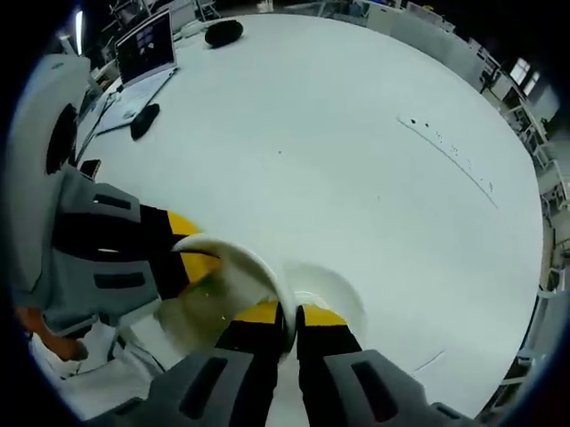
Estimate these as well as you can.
Please tell me the depth of the point at (384, 326) as seen from the camera. (in inches) Round it. Its depth is about 7 inches.
How far away does the point at (412, 351) sit from the point where this was shot, in inches? Round it. About 6 inches.
Where along the depth axis is the point at (256, 213), counting from the camera, in inches? Round it. Its depth is about 9 inches.
Pick the nearer of the point at (342, 66) and the point at (321, 210). It's the point at (321, 210).
Checking: how far is the point at (342, 66) from the point at (256, 213), in inches? Round it. Estimated: 16 inches.
